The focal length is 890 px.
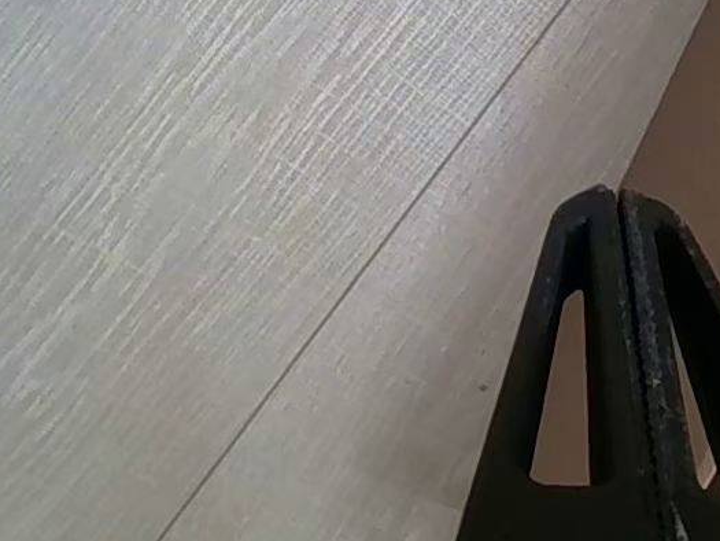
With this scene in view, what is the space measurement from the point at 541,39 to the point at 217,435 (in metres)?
0.205

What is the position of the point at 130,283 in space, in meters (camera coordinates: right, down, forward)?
(-0.082, 0.005, 0.352)

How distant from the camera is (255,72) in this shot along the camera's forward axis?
314 millimetres

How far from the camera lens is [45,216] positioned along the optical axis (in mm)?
340

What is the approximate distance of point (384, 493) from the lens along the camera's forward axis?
399mm

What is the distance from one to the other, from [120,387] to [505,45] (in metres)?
0.199

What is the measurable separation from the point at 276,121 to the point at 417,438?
0.149 metres

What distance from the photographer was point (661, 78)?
0.321 metres

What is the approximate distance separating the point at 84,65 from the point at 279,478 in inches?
7.18

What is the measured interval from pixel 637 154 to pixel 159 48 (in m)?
0.172

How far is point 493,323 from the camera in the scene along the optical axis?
0.356m

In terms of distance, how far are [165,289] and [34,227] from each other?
48 mm

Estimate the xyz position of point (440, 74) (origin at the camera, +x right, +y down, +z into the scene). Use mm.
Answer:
(28, -68, 309)

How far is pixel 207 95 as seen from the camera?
1.046 ft

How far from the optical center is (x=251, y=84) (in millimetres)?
316

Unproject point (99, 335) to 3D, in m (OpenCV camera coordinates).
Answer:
(-0.095, 0.024, 0.361)

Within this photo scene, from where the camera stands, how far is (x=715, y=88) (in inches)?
11.24

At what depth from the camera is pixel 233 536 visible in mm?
405
